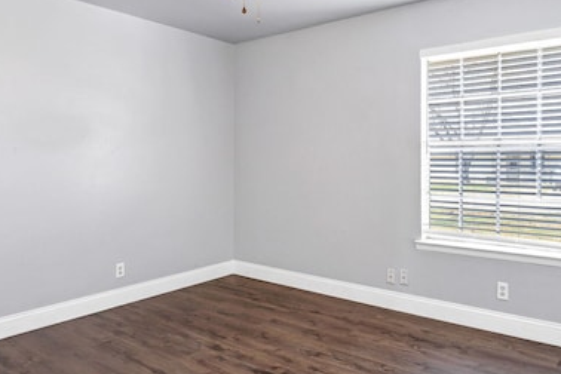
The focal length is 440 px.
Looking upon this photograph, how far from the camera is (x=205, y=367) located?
9.64 feet

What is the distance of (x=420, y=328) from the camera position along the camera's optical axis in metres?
3.42

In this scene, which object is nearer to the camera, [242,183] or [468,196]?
[468,196]

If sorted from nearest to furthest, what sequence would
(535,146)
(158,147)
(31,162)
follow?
(535,146), (31,162), (158,147)

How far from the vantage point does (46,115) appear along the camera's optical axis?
368 cm

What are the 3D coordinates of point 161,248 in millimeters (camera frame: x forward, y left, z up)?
(4539, 1178, -600)

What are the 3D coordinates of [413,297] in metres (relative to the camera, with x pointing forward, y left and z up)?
(3.73, -1.15, -0.94)

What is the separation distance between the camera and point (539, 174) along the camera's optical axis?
10.1ft

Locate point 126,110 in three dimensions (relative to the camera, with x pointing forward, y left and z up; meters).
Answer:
(4.19, 1.43, 0.73)

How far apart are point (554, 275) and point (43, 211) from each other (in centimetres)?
393

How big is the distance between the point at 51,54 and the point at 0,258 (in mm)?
1651

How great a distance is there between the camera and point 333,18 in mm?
4057

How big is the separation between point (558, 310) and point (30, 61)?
14.4 feet

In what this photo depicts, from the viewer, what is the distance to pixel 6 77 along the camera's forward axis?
345 cm

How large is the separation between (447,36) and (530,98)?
834 millimetres

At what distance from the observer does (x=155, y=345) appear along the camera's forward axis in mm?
3314

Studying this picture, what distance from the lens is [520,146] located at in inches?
123

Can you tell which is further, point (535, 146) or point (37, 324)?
point (37, 324)

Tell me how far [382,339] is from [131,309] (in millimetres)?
2234

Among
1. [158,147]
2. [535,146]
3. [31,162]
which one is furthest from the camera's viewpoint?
[158,147]

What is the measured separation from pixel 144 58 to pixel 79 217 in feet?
5.26

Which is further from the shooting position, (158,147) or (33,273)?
(158,147)

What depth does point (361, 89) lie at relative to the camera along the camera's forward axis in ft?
13.1
